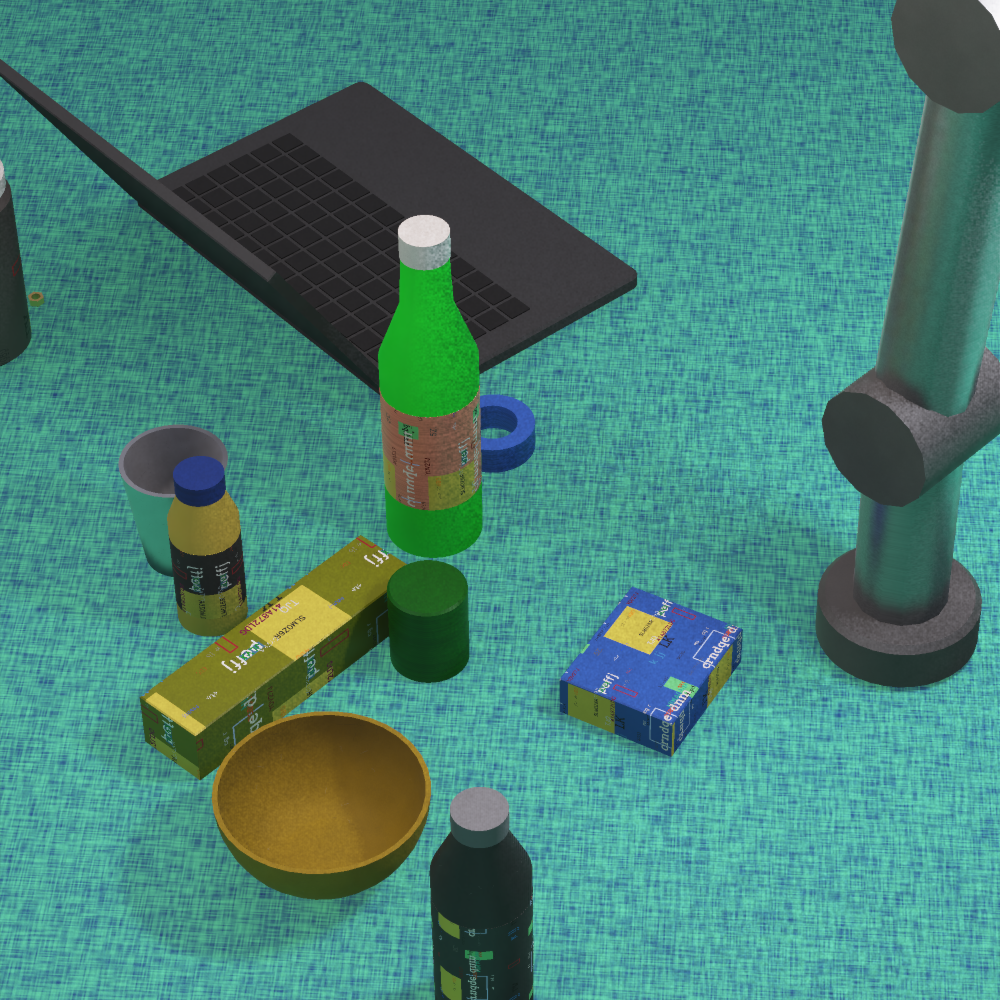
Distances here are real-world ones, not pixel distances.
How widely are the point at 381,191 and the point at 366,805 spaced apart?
1.874ft

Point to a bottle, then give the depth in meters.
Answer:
(482, 904), 1.630 meters

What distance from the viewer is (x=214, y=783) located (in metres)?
1.77

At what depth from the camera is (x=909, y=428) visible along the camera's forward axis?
1755 millimetres

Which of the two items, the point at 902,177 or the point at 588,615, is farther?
the point at 902,177

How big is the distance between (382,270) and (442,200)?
0.09m

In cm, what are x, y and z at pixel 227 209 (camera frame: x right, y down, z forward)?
(-18.9, -20.1, 222.1)

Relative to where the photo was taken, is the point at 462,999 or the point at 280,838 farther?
the point at 280,838

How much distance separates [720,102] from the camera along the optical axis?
232.9 centimetres

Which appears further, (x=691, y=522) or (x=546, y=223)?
(x=546, y=223)

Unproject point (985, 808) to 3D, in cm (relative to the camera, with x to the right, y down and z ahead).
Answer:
(27.6, 17.5, 182.1)

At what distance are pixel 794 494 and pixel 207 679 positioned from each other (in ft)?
1.33

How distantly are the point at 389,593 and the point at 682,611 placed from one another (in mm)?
175

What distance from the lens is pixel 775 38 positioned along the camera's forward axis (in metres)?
2.39

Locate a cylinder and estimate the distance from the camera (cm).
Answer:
(428, 621), 186.3 cm

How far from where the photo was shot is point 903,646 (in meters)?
1.87

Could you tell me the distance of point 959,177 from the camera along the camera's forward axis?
5.406 ft

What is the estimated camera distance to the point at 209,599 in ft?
6.26

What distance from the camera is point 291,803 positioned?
5.965 ft
